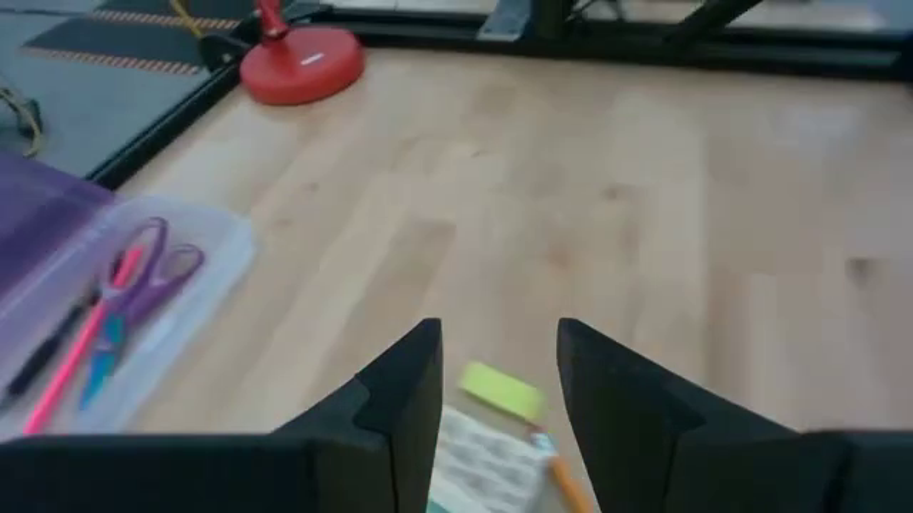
Question: From the camera's perspective, should a hand pushing the black pen at pixel [43, 355] sideways away from the gripper start on its left or right side?
1: left 2: right
Answer: 2: right

Question: If the black pen at pixel [43, 355] switched sides relative to the gripper, would it end up on the camera's right?
1: yes 2: no
Answer: 1: yes

Question: If y increases upward from the bottom of the image, is the y of the black pen at pixel [43, 355] minus the y of the purple-handled scissors at pixel [169, 264] positive or negative?
1: negative 2: positive
Answer: 1: negative

